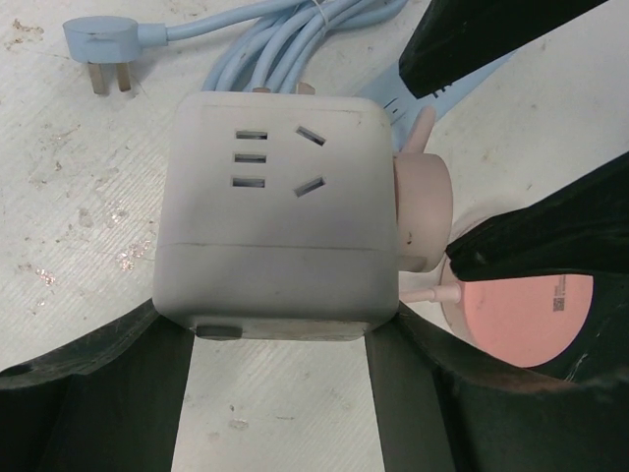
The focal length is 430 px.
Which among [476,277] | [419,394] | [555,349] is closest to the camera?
[419,394]

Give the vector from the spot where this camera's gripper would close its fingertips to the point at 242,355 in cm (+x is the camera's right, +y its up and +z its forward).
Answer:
(-3.3, -5.5, 11.2)

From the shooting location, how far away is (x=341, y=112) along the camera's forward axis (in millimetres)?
106

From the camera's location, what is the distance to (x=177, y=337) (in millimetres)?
121

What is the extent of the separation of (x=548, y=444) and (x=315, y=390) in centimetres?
24.3

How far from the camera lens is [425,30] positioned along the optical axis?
0.128 metres

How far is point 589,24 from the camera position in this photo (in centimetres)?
32.7

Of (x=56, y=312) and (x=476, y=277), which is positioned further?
(x=56, y=312)

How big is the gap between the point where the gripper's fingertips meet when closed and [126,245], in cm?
13.4

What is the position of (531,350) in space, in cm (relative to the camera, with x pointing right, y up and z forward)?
(14.3, -7.6, 28.5)

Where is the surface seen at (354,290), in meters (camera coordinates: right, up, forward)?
(0.009, -0.012, 0.093)

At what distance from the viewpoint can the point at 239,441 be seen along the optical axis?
0.859 ft

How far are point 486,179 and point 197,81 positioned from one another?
20.6cm

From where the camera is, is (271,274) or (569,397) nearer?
(569,397)

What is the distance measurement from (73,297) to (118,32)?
0.471 ft

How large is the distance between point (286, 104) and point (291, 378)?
0.206 meters

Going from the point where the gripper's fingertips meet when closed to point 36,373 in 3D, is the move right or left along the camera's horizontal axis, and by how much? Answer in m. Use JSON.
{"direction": "left", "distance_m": 0.036}

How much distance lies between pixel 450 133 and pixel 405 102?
57mm

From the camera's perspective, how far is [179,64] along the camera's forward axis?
9.72 inches

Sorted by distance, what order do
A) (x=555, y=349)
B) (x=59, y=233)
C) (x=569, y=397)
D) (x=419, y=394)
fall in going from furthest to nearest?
1. (x=555, y=349)
2. (x=59, y=233)
3. (x=419, y=394)
4. (x=569, y=397)

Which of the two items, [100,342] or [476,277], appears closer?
[100,342]

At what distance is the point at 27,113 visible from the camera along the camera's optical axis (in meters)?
0.225

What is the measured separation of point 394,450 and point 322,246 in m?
0.054

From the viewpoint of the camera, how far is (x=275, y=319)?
3.65 inches

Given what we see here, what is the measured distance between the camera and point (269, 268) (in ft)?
0.301

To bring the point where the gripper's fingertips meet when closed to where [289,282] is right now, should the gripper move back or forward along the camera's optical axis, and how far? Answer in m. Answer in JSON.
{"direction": "back", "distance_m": 0.057}

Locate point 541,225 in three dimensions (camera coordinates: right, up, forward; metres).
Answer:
(0.048, 0.002, 0.093)
